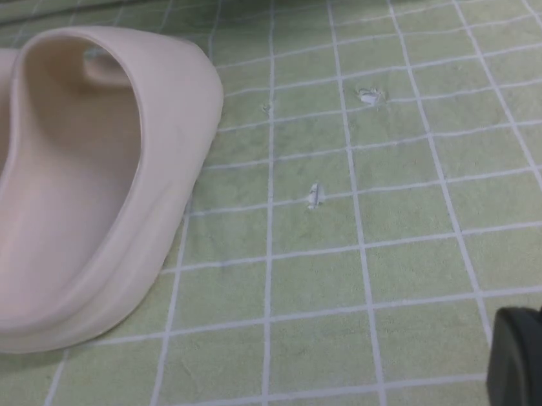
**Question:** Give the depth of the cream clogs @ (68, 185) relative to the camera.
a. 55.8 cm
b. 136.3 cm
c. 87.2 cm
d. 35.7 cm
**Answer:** d

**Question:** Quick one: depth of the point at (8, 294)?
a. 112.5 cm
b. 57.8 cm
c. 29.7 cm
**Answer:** c

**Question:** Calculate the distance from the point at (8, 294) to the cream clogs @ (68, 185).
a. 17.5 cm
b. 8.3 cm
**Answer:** b

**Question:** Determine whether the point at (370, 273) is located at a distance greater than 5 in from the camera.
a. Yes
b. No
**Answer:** a

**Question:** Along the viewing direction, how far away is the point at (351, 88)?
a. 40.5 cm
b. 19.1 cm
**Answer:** a

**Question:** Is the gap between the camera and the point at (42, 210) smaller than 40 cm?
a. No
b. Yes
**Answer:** b

